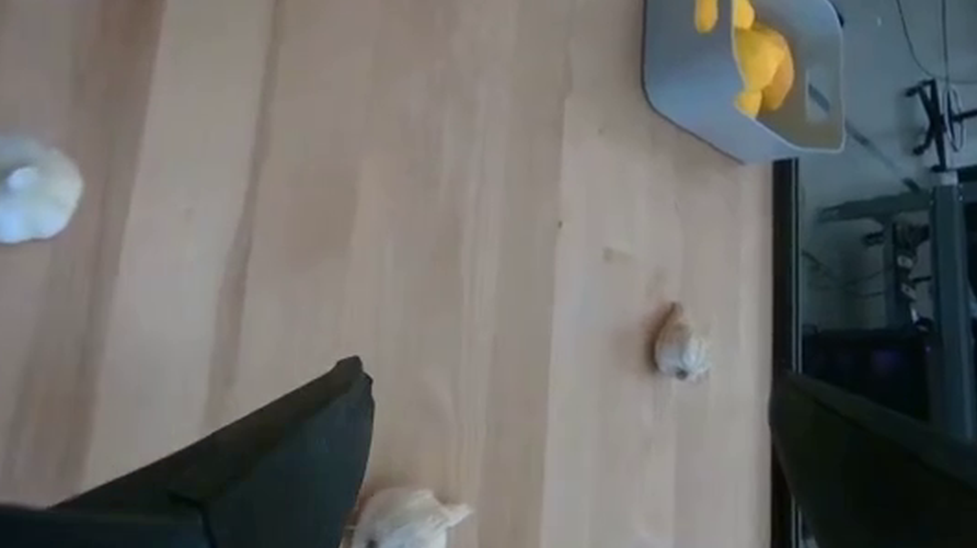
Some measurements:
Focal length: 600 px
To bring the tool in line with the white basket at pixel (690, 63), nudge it right.
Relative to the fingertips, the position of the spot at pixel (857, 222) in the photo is higher.
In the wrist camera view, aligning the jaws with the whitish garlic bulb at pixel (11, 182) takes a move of 7.0 inches left and 0.8 inches up.
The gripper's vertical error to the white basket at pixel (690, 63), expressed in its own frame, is 2.2 inches up.
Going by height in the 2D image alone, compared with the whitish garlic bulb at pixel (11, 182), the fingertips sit lower.
